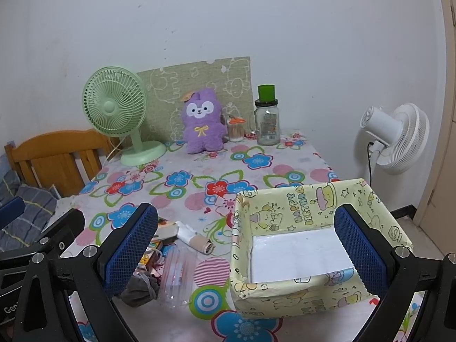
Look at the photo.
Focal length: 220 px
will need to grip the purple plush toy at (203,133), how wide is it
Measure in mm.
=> 123 millimeters
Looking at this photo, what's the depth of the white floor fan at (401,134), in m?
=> 0.633 meters
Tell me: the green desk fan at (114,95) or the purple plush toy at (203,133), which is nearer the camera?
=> the green desk fan
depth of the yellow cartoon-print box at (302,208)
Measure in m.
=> 0.302 meters
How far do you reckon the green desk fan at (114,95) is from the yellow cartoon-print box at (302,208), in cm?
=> 54.4 centimeters
